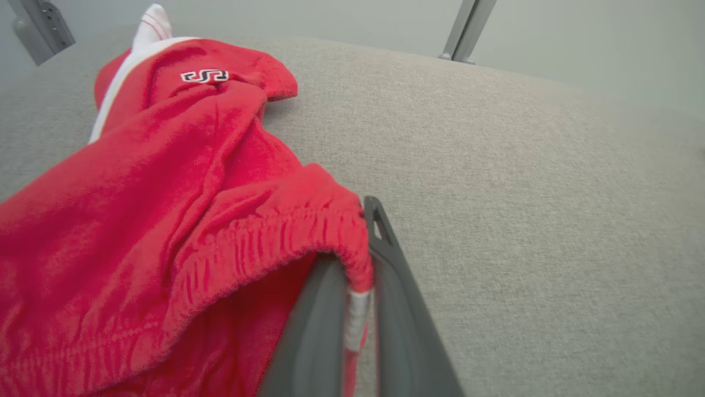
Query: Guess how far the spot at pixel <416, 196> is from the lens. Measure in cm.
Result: It's about 18.8 cm away.
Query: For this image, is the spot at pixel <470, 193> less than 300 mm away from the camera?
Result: yes
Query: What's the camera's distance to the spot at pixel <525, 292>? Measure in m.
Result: It's about 0.159 m away.
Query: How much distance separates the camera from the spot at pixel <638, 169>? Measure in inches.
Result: Looks like 10.3 in.
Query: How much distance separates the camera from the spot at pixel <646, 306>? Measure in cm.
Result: About 16.7 cm.
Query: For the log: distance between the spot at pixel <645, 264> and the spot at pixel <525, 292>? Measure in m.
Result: Roughly 0.115 m in a straight line.
